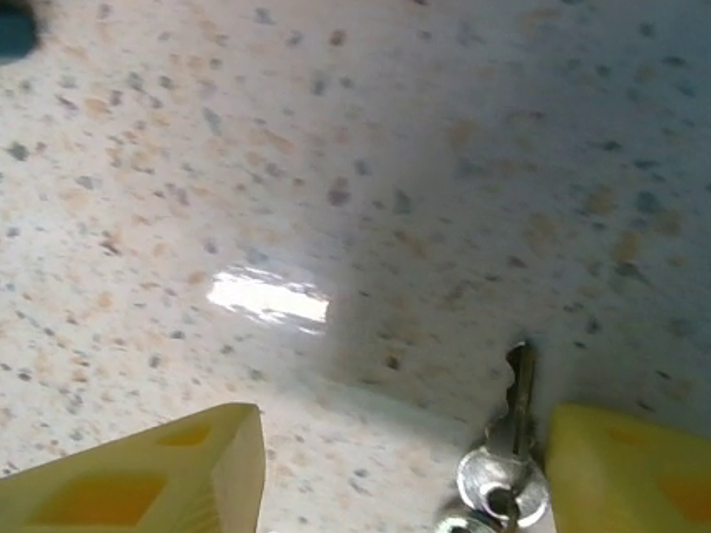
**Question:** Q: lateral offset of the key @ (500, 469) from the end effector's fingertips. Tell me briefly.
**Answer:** Roughly 0.6 inches right for the key @ (500, 469).

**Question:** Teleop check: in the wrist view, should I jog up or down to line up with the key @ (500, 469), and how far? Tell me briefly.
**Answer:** A correction of 0.4 inches down.

